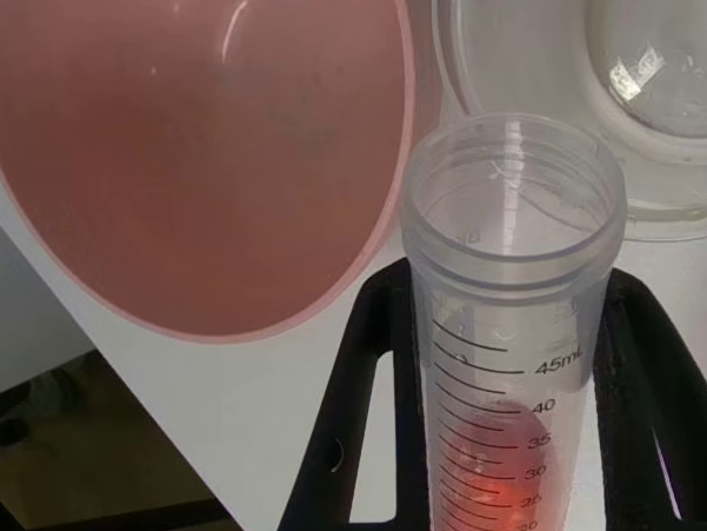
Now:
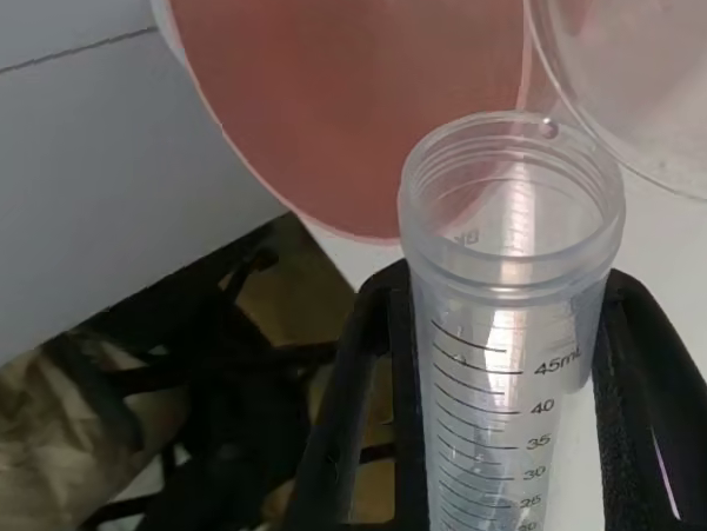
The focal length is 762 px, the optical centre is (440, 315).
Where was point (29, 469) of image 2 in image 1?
out of view
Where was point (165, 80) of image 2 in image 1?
out of view
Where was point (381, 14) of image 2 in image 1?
[217, 114]
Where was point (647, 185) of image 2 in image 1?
hidden
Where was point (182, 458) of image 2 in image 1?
out of view
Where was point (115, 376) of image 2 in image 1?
out of view
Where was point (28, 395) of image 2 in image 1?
out of view
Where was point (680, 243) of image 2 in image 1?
hidden
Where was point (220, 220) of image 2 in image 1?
out of view
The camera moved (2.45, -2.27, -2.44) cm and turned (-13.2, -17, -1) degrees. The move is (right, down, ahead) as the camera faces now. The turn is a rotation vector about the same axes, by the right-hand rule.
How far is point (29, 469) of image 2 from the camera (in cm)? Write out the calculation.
Same point in image 1: out of view, so can't triangulate
Depth by eye ~ 102.3 cm
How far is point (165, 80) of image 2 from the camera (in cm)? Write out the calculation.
Same point in image 1: out of view, so can't triangulate
Depth by eye ~ 48.1 cm
